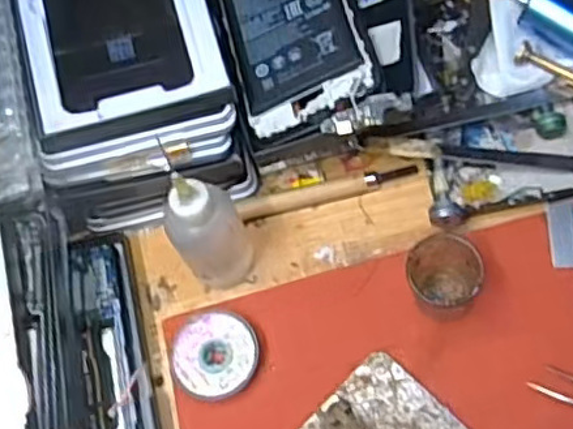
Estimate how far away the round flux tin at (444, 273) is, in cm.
38.0
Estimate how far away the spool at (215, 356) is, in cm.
39.5
